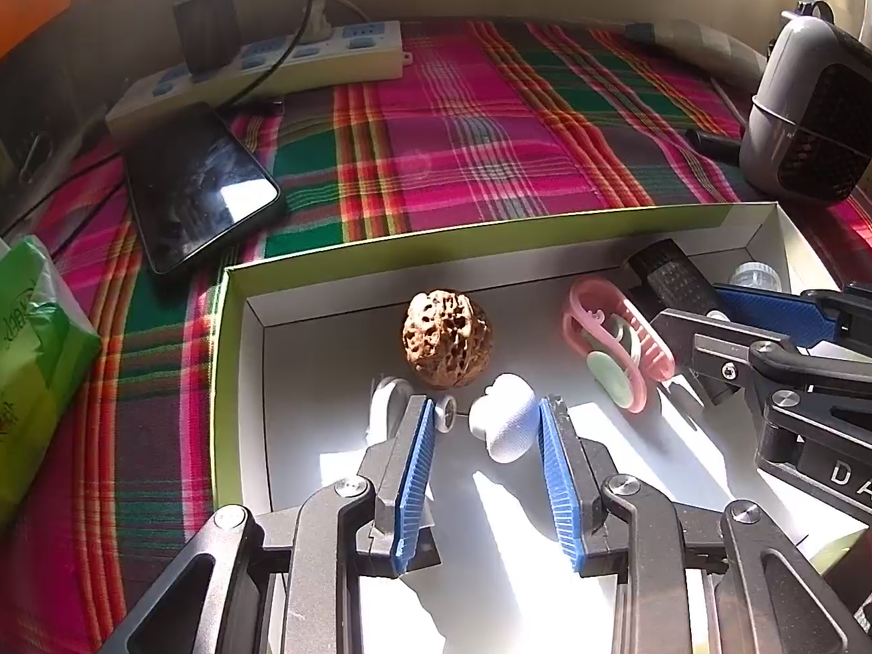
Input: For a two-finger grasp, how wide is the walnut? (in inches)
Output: 1.1 inches
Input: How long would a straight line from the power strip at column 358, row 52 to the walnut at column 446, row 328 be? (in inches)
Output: 9.1 inches
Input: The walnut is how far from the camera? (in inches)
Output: 4.6 inches
